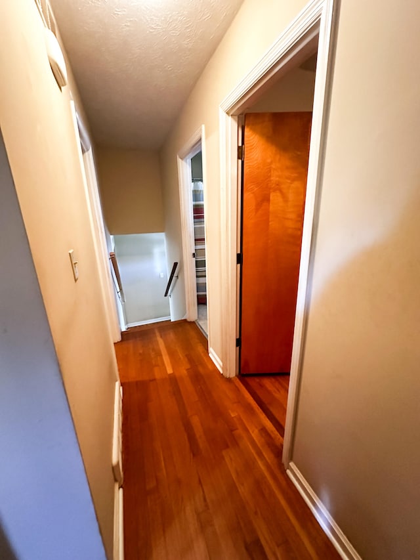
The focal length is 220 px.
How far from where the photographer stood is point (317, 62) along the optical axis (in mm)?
779

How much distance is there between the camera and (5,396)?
538 mm

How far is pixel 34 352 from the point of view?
530mm

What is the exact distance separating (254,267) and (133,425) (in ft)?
4.76

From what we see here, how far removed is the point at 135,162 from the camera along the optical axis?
11.3 feet

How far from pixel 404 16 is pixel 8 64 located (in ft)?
3.14

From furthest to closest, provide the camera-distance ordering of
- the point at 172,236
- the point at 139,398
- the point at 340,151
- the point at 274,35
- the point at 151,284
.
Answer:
the point at 151,284 → the point at 172,236 → the point at 139,398 → the point at 274,35 → the point at 340,151

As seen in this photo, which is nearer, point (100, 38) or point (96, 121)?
point (100, 38)

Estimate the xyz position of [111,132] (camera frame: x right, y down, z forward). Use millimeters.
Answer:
(-1190, -1771, 2697)

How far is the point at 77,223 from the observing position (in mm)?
1120

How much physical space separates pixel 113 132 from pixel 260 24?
87.4 inches

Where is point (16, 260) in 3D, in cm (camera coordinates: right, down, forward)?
(-41, -4, 48)

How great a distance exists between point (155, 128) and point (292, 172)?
1878 millimetres

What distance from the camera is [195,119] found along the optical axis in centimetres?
194

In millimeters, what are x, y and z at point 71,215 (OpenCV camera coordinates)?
(-624, -294, 1012)

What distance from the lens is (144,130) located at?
2.67 metres

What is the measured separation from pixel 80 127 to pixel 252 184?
1.35 m

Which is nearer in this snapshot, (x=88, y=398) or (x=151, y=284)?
(x=88, y=398)

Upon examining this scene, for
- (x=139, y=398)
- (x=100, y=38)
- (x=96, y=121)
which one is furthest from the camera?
(x=96, y=121)

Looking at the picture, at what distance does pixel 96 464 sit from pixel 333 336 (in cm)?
99

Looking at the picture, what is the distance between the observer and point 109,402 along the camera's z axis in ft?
4.31

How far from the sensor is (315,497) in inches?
42.3

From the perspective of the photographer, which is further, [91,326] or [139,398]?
[139,398]
